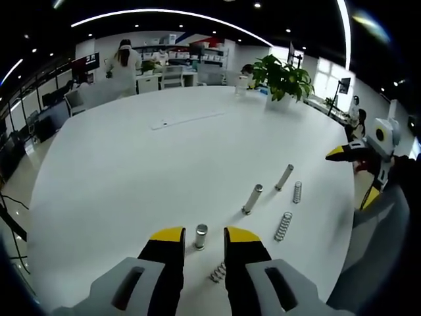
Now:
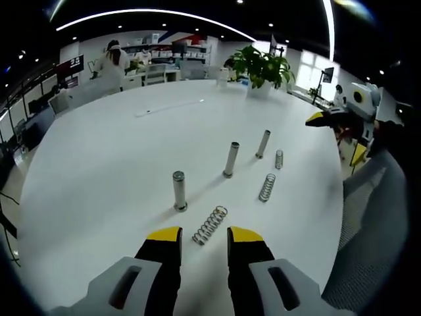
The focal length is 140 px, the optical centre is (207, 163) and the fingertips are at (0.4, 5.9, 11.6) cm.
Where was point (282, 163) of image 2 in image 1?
[300, 197]
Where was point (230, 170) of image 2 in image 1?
[250, 207]
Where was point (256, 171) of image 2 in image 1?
[274, 206]
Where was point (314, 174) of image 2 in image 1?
[327, 207]
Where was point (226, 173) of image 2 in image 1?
[245, 210]
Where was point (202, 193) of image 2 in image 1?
[220, 231]
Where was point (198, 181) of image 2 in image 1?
[217, 216]
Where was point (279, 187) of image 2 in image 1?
[294, 225]
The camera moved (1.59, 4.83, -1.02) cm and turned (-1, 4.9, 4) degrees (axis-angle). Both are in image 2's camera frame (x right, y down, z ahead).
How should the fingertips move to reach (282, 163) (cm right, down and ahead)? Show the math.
Match in image 1: (300, 197)
Lens distortion: too large to triangulate
Depth ~ 24.7 cm
Right of the camera ~ 14.8 cm
Down from the camera ~ 0.0 cm
Offset = (right, down, depth) - fingertips = (14.8, 0.0, 24.7) - (0.4, 5.9, 11.6) = (14.4, -5.9, 13.1) cm
Between the fingers? no
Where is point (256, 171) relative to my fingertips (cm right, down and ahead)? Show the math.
Match in image 1: (274, 206)
Lens distortion: too large to triangulate
Depth ~ 23.3 cm
Right of the camera ~ 8.6 cm
Down from the camera ~ 1.4 cm
Offset = (right, down, depth) - fingertips = (8.6, 1.4, 23.3) - (0.4, 5.9, 11.6) = (8.2, -4.5, 11.7) cm
Between the fingers? no
